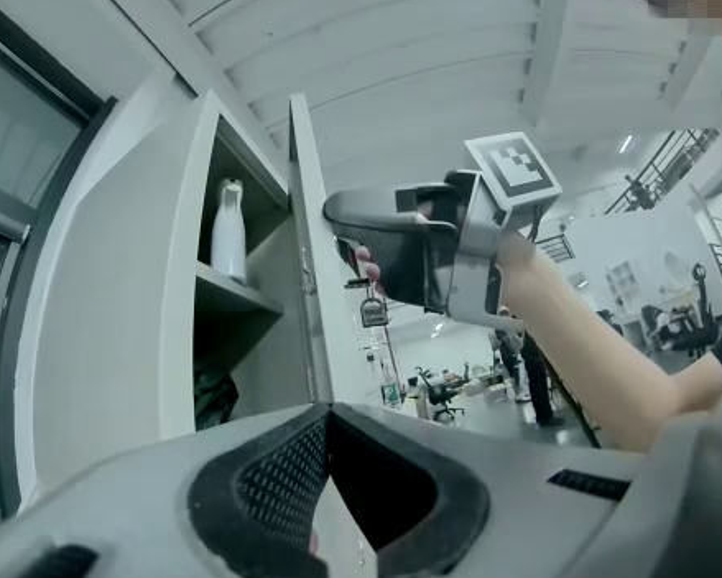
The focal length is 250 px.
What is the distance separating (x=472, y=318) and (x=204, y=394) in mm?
319

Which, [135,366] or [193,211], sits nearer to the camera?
[135,366]

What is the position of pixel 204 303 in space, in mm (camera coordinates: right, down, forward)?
(-246, 25, 346)

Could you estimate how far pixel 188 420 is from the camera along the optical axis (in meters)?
0.139

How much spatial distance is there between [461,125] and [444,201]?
1850 mm

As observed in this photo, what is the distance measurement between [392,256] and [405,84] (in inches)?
60.98

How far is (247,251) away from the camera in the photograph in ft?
1.690

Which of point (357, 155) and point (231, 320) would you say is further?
point (357, 155)

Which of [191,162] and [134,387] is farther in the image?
[191,162]

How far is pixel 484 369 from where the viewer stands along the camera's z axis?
524.8 centimetres

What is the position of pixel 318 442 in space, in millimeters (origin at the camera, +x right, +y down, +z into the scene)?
(-16, 63, 93)

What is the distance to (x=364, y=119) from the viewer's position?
139.4cm

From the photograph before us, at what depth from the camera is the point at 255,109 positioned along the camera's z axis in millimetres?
1150

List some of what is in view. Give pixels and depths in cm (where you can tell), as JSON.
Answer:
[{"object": "white bottle", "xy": [227, 229], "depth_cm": 34.4}, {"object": "locker door", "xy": [306, 259]}]

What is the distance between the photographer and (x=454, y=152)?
1764 mm

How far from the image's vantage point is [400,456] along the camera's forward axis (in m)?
0.068

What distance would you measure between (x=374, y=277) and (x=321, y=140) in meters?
1.590

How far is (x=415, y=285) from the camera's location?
0.782 feet
